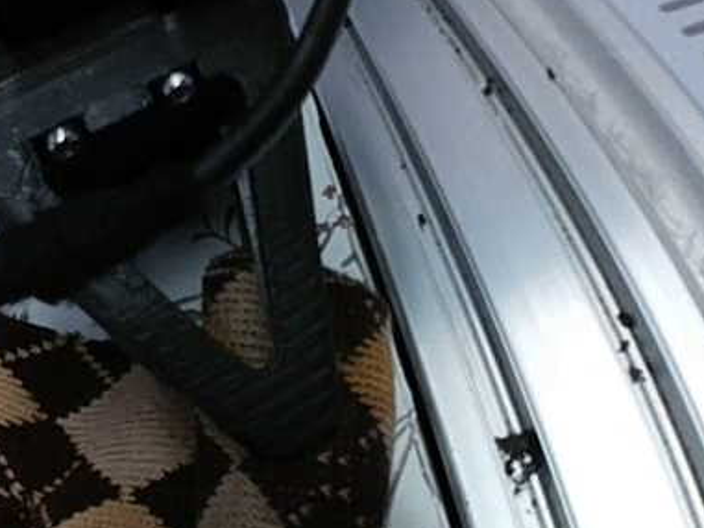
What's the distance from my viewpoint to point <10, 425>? 127 millimeters.
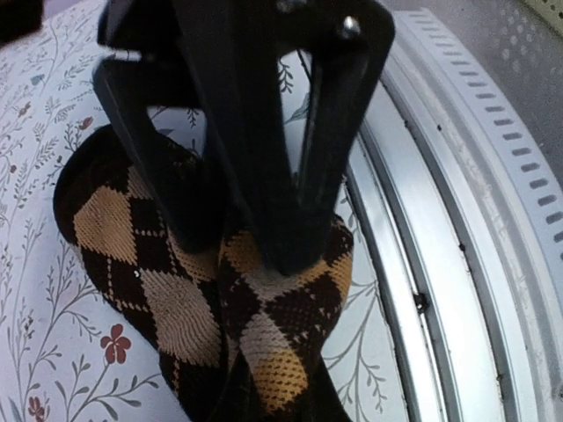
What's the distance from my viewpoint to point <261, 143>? 57 millimeters.
